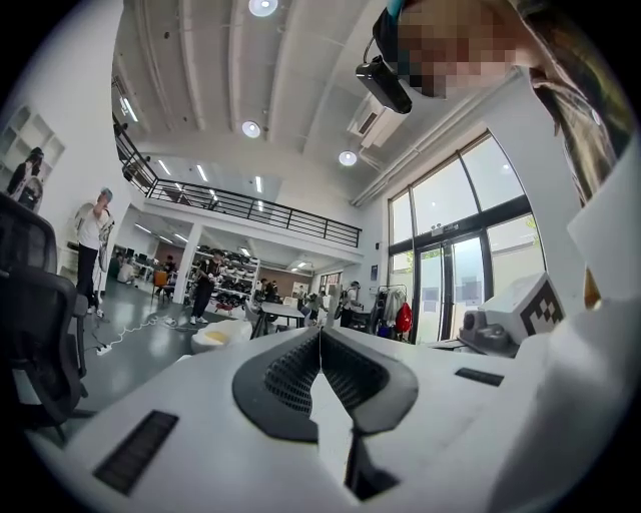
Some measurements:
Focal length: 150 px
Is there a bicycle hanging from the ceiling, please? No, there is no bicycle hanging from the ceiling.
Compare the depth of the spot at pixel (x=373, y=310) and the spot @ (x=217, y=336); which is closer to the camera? the spot @ (x=217, y=336)
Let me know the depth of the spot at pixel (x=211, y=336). 1.61 metres
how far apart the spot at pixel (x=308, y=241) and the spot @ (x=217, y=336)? 3.33 metres
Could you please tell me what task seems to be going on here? The gripper is being held over a white surface with nothing clearly in its grasp, so the exact task isn't clear.
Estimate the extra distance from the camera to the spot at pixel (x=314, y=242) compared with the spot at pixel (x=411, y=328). 1.68 metres
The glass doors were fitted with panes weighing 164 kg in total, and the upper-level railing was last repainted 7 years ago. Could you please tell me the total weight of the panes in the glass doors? The panes in the glass doors weigh 164 kg in total.
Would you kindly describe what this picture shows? A fisheye view shows a black gripper over a white surface in a bright, high-ceilinged room with a railed upper level, tall windows, dark chairs on the left and several people, one of them close by at the upper right with a blurred face.
